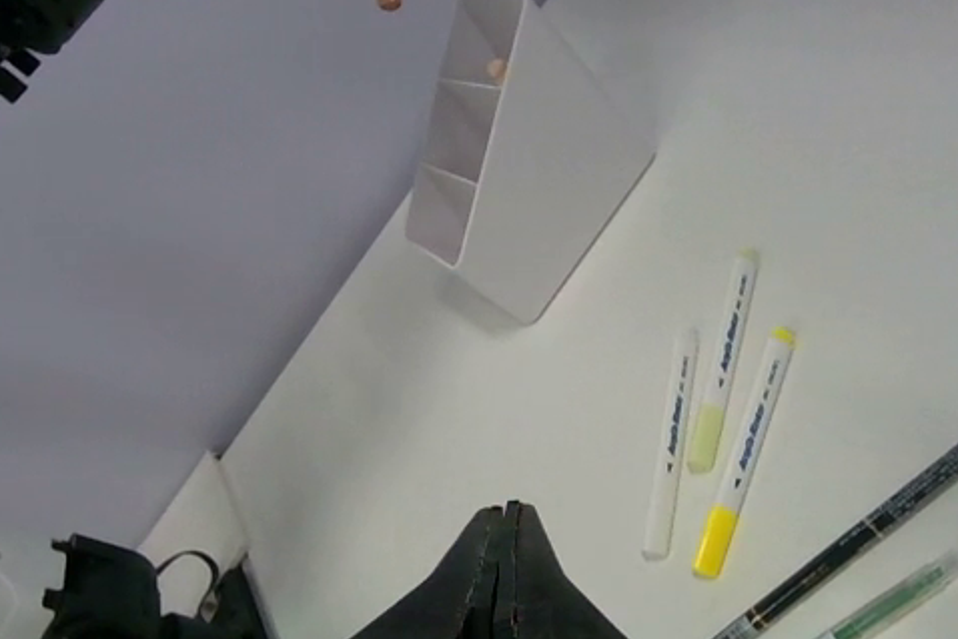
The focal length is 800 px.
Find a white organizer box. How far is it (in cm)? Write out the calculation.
Position in the image: (534, 159)
Endpoints: (431, 253), (574, 55)
Span in pixels = sqrt((574 - 431)^2 + (253 - 55)^2) = 244 px
Actual span: about 15.0 cm
Distance = focal length * actual span / span in pixels = 800 * 15.0 / 244 = 49.2 cm
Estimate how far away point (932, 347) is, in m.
0.323
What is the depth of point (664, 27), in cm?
57.6
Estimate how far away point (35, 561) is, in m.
0.463
